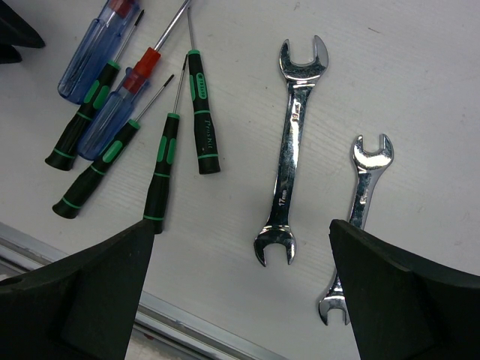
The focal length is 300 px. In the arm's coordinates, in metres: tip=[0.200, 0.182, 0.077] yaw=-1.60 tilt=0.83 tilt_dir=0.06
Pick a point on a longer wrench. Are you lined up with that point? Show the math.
Longer wrench: pixel (302, 78)
Spot straight below the gripper: (250, 209)
Gap right in the picture ≈ 0.041 m
Gap up in the picture ≈ 0.102 m
Picture right, in the arm's axes = (cos(yaw), sin(yaw)) = (cos(-1.60), sin(-1.60)) = (-0.029, -1.000)
Picture up, in the arm's axes = (-sin(yaw), cos(yaw)) = (1.000, -0.029)
Move = gap right · picture right + gap up · picture up = 0.041 · (-0.029, -1.000) + 0.102 · (1.000, -0.029) = (0.101, -0.044) m
Goal = tip + move = (0.200, 0.182) + (0.101, -0.044) = (0.301, 0.138) m
Length of the move = √(0.101² + (-0.044)²) = 0.110 m
Lined up (within 0.02 m)? 0.110 ≥ 0.02, so no
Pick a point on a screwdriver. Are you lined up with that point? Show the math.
Screwdriver: pixel (67, 208)
Spot straight below the gripper: (250, 209)
Gap right in the picture ≈ -0.148 m
Gap up in the picture ≈ 0.001 m
Picture right, in the arm's axes = (cos(yaw), sin(yaw)) = (cos(-1.60), sin(-1.60)) = (-0.029, -1.000)
Picture up, in the arm's axes = (-sin(yaw), cos(yaw)) = (1.000, -0.029)
Move = gap right · picture right + gap up · picture up = -0.148 · (-0.029, -1.000) + 0.001 · (1.000, -0.029) = (0.005, 0.148) m
Goal = tip + move = (0.200, 0.182) + (0.005, 0.148) = (0.205, 0.330) m
Length of the move = √(0.005² + 0.148²) = 0.148 m
Lined up (within 0.02 m)? 0.148 ≥ 0.02, so no
